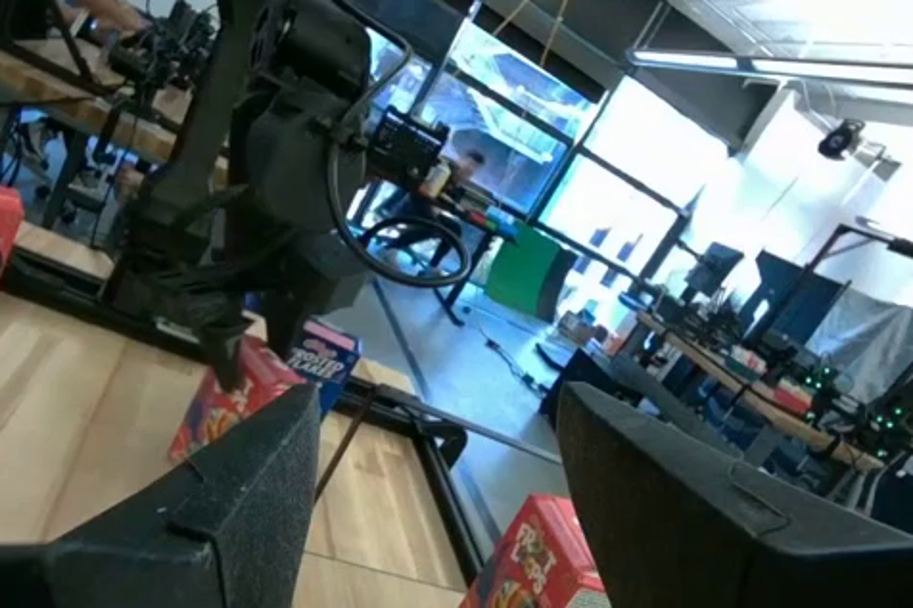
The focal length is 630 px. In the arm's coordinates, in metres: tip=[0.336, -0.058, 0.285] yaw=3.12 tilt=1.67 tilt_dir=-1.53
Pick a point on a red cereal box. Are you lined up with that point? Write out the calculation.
Red cereal box: at (221, 407)
Spot straight below the gripper: below the image
Gap right in the image ≈ -0.059 m
Gap up in the image ≈ 0.350 m
Image right, in the arm's axes = (cos(yaw), sin(yaw)) = (cos(3.12), sin(3.12)) = (-1.000, 0.022)
Image up, in the arm's axes = (-sin(yaw), cos(yaw)) = (-0.022, -1.000)
Move = gap right × image right + gap up × image up = -0.059 × (-1.000, 0.022) + 0.350 × (-0.022, -1.000) = (0.051, -0.351) m
Goal = tip + move = (0.336, -0.058) + (0.051, -0.351) = (0.387, -0.409) m
Length of the move = √(0.051² + (-0.351)²) = 0.355 m
Lined up (within 0.02 m)? 0.355 ≥ 0.02, so no
